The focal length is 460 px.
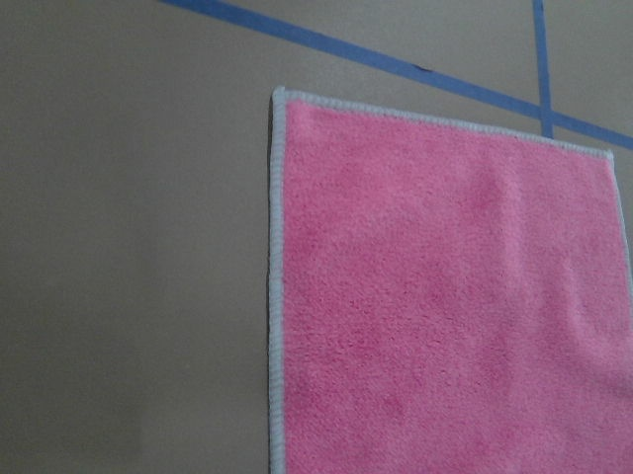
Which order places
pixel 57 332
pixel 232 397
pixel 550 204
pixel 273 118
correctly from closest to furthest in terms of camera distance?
pixel 57 332, pixel 232 397, pixel 273 118, pixel 550 204

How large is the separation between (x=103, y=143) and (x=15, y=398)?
102mm

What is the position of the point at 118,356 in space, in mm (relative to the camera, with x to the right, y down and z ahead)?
(-78, 46, 179)

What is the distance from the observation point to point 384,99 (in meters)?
0.25

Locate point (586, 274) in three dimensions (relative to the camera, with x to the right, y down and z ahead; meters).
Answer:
(0.163, 0.021, 0.277)

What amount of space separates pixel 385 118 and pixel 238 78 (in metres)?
0.08

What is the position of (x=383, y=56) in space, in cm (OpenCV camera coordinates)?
(3.7, -10.0, 25.2)

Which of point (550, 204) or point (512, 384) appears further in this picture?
point (550, 204)

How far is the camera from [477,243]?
0.819 ft

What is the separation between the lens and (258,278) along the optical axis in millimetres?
206

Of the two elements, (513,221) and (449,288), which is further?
(513,221)

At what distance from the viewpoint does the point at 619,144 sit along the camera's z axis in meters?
0.32

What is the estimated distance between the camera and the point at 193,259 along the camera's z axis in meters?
0.20

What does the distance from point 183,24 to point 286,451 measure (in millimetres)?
197

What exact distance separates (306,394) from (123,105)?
5.84 inches

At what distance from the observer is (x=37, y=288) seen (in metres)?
0.17

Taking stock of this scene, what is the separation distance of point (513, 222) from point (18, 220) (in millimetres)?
243

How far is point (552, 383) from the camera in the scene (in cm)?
25.6

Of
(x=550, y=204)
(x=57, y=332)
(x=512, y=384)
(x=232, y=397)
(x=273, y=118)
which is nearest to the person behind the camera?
(x=57, y=332)

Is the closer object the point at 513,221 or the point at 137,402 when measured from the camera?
the point at 137,402

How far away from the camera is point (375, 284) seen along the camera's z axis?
225mm

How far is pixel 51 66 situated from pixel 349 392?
18.9cm

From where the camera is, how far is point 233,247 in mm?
204
